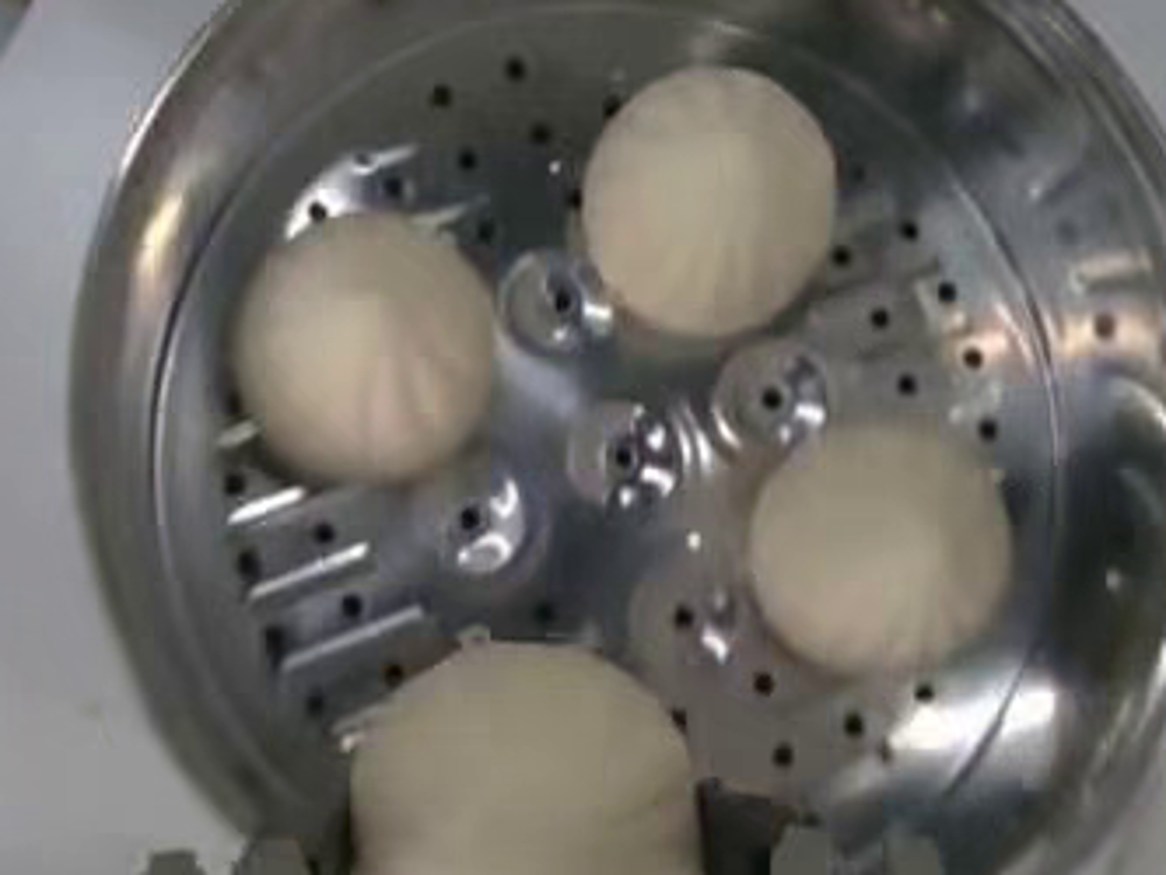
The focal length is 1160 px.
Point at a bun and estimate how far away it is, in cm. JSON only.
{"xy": [519, 785], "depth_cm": 23.0}
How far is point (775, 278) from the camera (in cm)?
33.4
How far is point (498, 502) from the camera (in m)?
0.348
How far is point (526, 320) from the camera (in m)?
0.358
